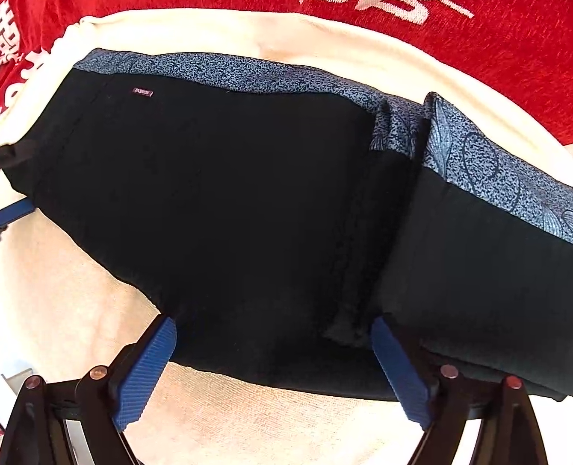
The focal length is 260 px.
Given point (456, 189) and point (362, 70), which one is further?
point (362, 70)

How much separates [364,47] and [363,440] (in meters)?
0.291

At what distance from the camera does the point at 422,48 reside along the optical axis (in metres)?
0.164

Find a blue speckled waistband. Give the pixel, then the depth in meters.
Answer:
[239, 76], 0.169 meters

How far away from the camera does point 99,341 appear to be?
0.464 ft

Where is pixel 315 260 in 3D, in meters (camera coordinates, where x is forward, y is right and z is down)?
(0.132, 0.015, 0.014)

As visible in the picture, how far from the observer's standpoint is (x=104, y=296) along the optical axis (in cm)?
14.7

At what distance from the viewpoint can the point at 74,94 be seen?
18.3 centimetres

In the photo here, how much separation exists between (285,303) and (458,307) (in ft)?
0.312

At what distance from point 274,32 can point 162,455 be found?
0.365 meters

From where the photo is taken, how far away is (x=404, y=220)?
0.118 m

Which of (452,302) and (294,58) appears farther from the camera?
(294,58)

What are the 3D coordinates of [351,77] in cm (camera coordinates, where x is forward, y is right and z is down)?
(18.1, 5.4, -12.5)

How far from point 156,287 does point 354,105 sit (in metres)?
0.167

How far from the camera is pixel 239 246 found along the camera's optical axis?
0.138m

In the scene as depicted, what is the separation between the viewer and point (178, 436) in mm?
124

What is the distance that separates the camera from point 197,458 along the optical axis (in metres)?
0.118
